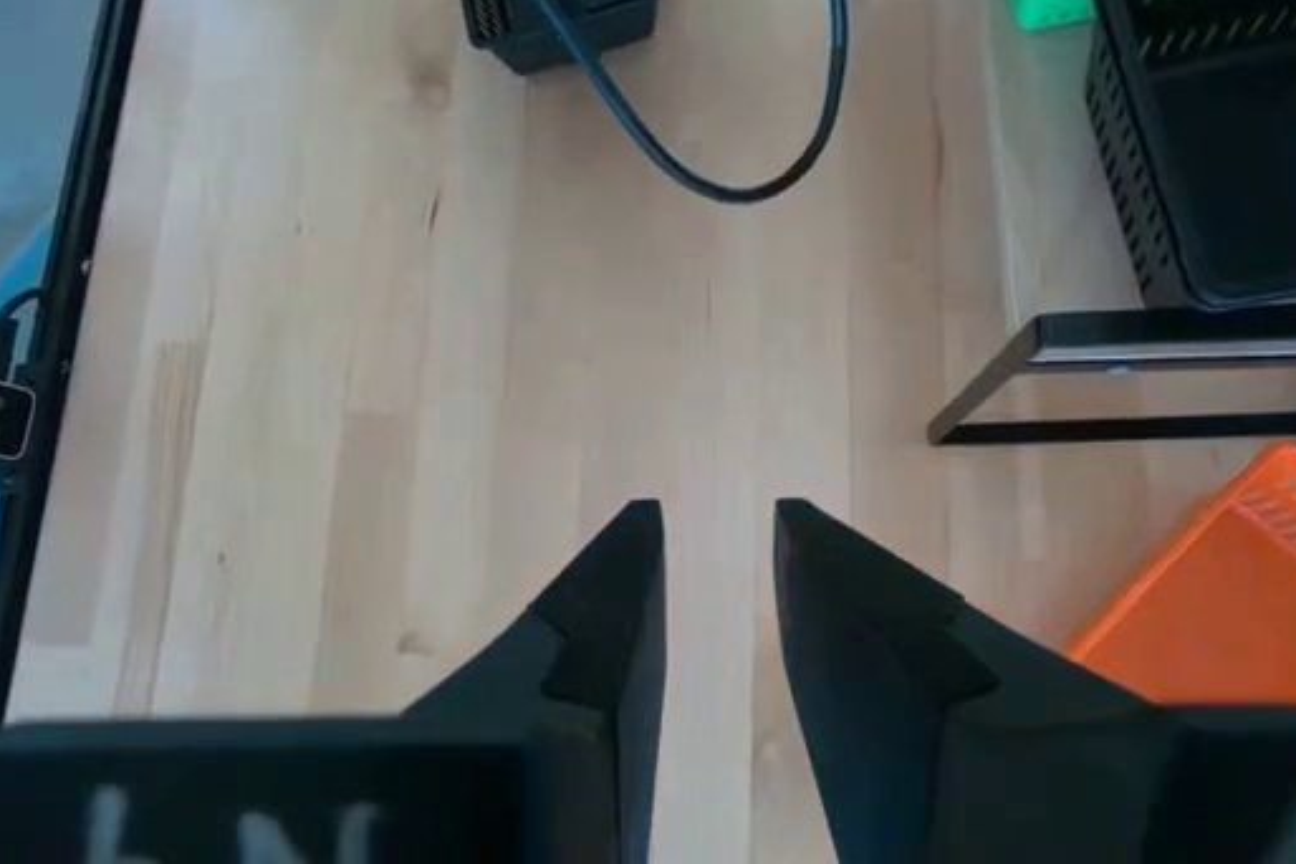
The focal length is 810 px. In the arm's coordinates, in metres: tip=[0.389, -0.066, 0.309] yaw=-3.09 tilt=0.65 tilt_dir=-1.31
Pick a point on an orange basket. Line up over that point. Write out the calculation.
Orange basket: pixel (1274, 589)
Going straight down, the gripper lands at: (761, 609)
Gap right in the image: about 0.239 m
Gap up in the image: about 0.007 m
Image right, in the arm's axes = (cos(yaw), sin(yaw)) = (cos(-3.09), sin(-3.09)) = (-0.999, -0.052)
Image up, in the arm's axes = (-sin(yaw), cos(yaw)) = (0.052, -0.999)
Move = gap right * image right + gap up * image up = 0.239 * (-0.999, -0.052) + 0.007 * (0.052, -0.999) = (-0.238, -0.019) m
Target = tip + move = (0.389, -0.066) + (-0.238, -0.019) = (0.151, -0.085) m
Length of the move = sqrt((-0.238)^2 + (-0.019)^2) = 0.239 m
Already lined up (within 0.02 m)? 0.239 >= 0.02, so no
